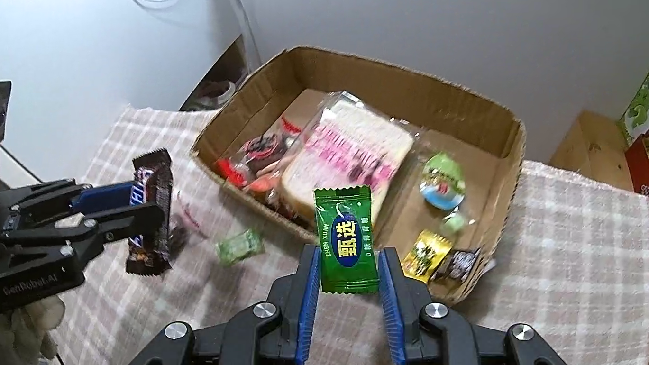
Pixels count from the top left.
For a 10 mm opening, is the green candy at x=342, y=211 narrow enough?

No

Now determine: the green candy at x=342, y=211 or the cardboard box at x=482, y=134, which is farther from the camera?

cardboard box

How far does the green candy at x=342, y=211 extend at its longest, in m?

0.045

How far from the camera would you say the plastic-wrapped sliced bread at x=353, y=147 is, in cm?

23.2

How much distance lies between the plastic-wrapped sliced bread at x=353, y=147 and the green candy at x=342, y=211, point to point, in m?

0.116

